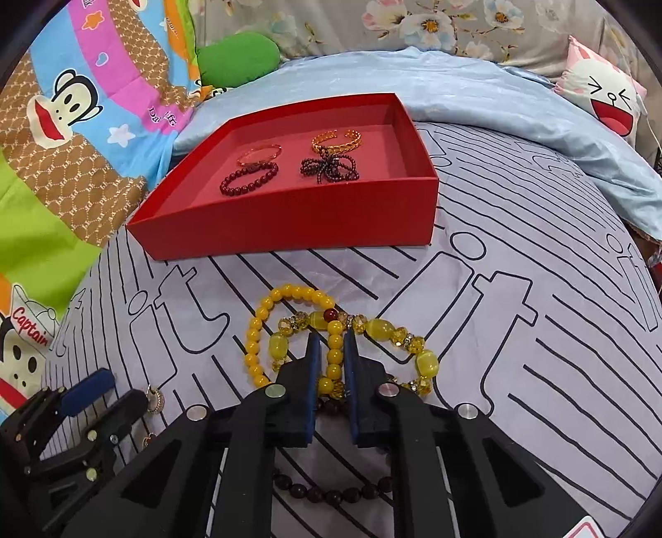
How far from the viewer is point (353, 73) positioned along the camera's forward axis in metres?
0.467

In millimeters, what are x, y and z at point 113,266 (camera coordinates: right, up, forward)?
(-255, 14, 217)

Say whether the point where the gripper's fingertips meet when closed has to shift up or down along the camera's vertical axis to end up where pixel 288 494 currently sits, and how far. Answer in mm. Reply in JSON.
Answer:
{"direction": "down", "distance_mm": 64}

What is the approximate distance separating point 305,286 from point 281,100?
380 mm

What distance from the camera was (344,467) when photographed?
9.3 cm

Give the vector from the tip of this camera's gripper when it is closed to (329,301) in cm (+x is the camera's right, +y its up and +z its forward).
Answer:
(-0.3, 2.4, 1.0)

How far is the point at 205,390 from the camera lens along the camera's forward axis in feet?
0.408

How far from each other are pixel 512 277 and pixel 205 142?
345 mm

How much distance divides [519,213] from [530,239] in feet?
0.099

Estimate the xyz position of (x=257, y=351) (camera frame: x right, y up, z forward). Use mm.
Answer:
(-41, -41, 134)

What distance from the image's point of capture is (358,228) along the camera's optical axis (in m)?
0.152

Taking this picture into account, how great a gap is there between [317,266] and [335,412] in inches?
3.54

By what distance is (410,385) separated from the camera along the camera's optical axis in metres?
0.109

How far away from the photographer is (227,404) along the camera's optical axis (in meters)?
0.118

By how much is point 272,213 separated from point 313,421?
0.381 feet

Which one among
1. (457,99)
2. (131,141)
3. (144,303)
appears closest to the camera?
(144,303)

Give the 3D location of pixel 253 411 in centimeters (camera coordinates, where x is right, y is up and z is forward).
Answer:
(-2.3, -4.0, 6.6)

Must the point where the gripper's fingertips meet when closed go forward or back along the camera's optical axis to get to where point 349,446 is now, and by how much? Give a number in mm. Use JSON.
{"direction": "back", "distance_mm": 31}

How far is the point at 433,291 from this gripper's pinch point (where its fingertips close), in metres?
0.064

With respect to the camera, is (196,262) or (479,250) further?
(196,262)

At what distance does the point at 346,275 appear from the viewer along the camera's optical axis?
155mm

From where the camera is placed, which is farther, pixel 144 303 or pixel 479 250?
pixel 144 303

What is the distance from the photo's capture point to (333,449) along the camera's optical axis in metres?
0.099

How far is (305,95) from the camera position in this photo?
0.357 meters

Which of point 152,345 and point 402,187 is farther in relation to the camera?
point 152,345

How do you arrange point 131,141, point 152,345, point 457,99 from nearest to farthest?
point 152,345 < point 457,99 < point 131,141

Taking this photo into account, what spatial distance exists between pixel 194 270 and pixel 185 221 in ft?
0.144
